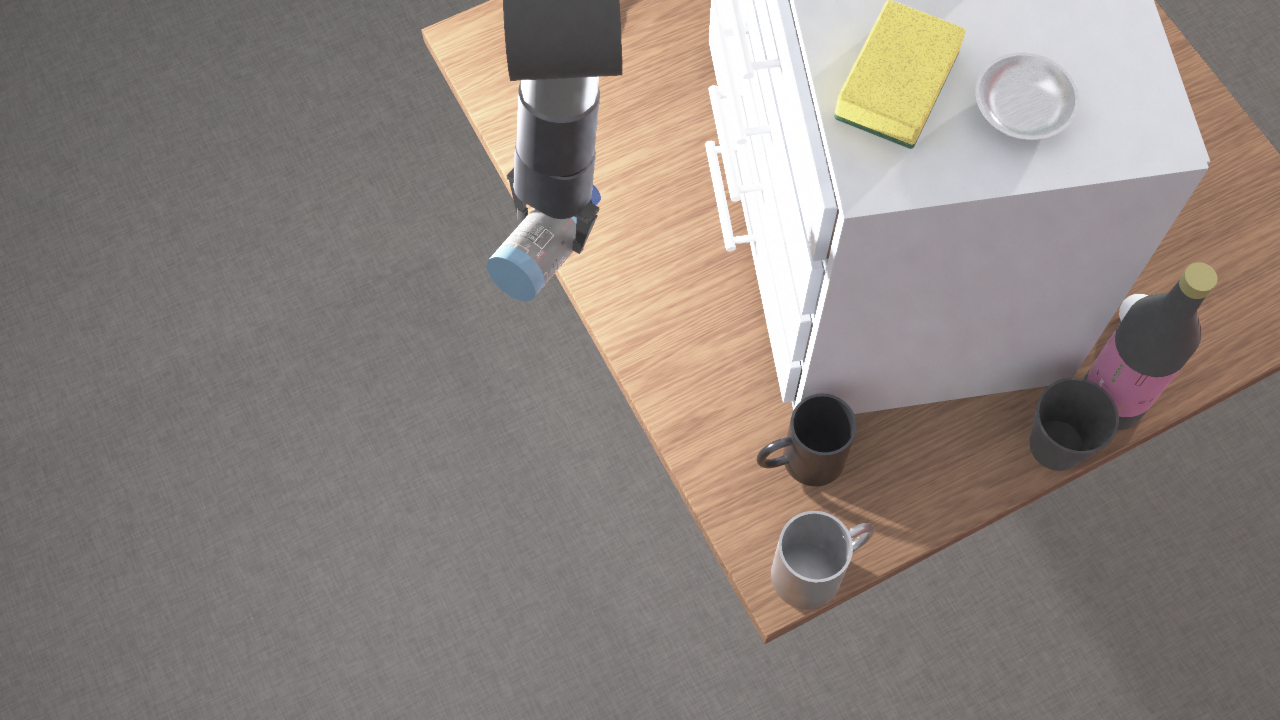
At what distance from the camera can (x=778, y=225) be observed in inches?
60.78

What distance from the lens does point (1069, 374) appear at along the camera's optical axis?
1688mm

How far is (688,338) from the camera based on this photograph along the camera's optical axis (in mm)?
1736

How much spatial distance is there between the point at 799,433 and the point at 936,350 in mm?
198

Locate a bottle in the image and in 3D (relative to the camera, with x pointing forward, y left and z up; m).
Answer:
[1152,345], at (1.510, -0.506, 0.014)

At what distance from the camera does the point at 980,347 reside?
1.57 meters

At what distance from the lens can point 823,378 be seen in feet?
5.21

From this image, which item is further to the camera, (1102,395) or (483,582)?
(483,582)

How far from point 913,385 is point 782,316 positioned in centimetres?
16.8

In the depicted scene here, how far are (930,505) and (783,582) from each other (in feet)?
0.67

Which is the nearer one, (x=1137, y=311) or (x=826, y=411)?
(x=1137, y=311)

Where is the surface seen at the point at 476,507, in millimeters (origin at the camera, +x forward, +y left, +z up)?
(2583, 276, -249)

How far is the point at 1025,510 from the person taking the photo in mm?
2575

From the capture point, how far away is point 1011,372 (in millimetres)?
1655

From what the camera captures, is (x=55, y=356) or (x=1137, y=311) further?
(x=55, y=356)

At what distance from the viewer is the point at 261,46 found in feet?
9.72

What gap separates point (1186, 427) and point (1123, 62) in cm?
145.3

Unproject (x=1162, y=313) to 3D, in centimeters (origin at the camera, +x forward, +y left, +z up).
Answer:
(148.7, -50.8, 4.5)
